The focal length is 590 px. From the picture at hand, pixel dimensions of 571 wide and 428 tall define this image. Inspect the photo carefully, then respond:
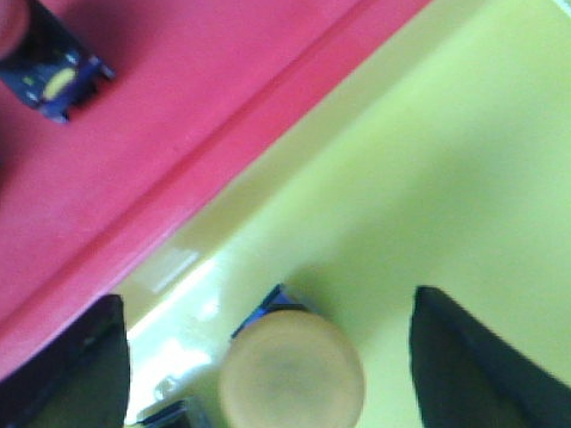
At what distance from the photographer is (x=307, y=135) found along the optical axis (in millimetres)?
218

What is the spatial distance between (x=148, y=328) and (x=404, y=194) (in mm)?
112

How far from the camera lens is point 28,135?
236 mm

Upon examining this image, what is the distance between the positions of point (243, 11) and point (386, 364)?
0.497 ft

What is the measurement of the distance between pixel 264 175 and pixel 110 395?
0.417ft

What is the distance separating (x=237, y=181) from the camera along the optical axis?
0.683 feet

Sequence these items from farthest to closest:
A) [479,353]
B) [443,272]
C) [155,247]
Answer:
1. [443,272]
2. [155,247]
3. [479,353]

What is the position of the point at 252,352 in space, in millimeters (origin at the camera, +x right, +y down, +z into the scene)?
(-9, 36, 157)

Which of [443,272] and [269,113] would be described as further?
[443,272]

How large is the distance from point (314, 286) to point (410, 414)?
58 millimetres

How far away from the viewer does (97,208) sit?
0.234 meters

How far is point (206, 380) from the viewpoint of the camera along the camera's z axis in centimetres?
23.1

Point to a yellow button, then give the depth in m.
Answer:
(290,384), 0.157 m

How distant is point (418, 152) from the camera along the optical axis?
9.16 inches

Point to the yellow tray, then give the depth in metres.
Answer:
(485, 166), 0.231 metres

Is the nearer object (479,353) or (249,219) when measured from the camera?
(479,353)

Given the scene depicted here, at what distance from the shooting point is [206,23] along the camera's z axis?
23.8 centimetres

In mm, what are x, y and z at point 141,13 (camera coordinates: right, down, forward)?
(-60, -83, 238)

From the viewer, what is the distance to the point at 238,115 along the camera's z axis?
8.75 inches
